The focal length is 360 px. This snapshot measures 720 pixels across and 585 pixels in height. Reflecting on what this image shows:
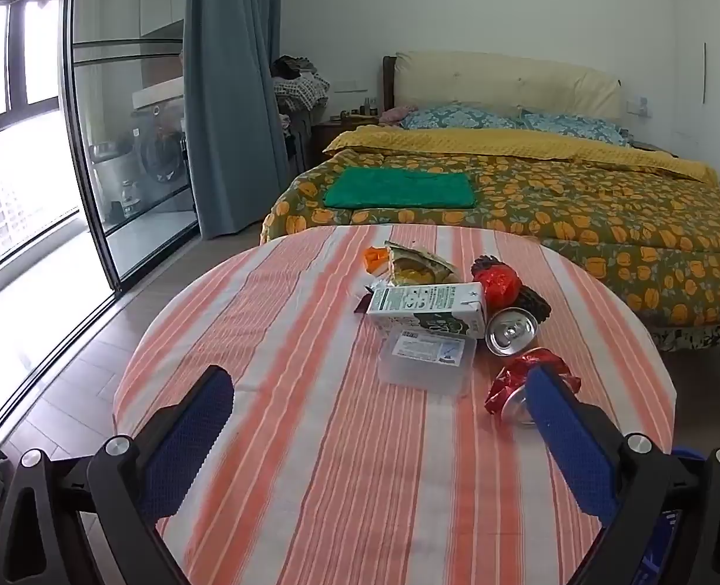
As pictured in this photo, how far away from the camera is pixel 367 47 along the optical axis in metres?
2.19

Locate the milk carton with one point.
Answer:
(428, 310)

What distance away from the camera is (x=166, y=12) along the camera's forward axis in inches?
73.43

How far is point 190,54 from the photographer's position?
4.487 feet

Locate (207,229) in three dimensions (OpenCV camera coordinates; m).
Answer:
(-0.856, -0.340, 1.865)

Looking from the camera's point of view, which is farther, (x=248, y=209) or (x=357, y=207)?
(x=248, y=209)

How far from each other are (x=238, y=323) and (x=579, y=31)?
2862mm

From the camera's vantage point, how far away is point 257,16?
163.1 centimetres

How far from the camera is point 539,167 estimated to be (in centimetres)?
104.7

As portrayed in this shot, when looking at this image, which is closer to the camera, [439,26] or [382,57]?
[439,26]

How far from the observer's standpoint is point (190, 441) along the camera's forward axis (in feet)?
0.27

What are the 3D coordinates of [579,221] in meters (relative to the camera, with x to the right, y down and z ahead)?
(0.475, -0.149, 0.666)

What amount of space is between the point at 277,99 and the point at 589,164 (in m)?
1.94

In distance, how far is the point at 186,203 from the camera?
2.07 metres

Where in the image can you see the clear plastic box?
(428, 359)

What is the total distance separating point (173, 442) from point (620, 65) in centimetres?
308.8

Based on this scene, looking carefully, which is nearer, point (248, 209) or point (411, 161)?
point (411, 161)

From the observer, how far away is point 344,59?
227.8 cm

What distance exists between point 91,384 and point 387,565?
1321mm
